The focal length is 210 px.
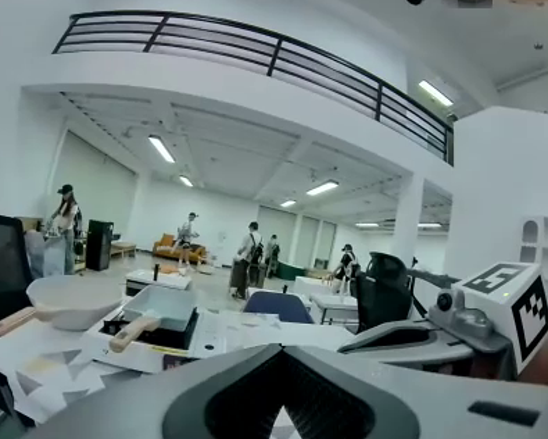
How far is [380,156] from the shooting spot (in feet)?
7.60

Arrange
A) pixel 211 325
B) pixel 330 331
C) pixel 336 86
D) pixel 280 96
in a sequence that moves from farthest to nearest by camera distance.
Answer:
pixel 336 86 → pixel 280 96 → pixel 330 331 → pixel 211 325

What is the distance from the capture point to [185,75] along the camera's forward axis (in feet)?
6.23

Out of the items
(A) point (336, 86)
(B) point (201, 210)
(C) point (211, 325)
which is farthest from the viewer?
(B) point (201, 210)

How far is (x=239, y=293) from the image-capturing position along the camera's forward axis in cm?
430.8

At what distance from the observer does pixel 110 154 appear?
13.224 ft

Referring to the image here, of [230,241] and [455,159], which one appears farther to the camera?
[230,241]

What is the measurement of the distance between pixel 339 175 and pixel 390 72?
6.546 feet

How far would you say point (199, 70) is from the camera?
1924mm

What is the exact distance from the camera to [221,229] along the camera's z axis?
18.532ft

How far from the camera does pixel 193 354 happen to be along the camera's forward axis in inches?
14.80

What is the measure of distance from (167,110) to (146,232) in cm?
388.0

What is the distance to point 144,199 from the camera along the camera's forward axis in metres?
5.25

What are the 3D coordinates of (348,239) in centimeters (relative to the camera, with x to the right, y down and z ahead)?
(184.8, 47.7, 495.7)

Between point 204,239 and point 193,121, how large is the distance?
11.112 feet

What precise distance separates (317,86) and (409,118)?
1.50 metres

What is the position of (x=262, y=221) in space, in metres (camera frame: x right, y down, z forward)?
(-0.280, 0.048, 5.252)

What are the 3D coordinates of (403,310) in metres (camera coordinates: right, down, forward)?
(0.652, 0.449, 0.884)

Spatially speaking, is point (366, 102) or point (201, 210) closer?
point (366, 102)

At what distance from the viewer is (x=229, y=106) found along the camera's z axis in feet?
6.76

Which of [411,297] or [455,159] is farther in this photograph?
[455,159]

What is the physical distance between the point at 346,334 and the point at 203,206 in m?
5.31

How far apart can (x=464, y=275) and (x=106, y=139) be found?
6.73m
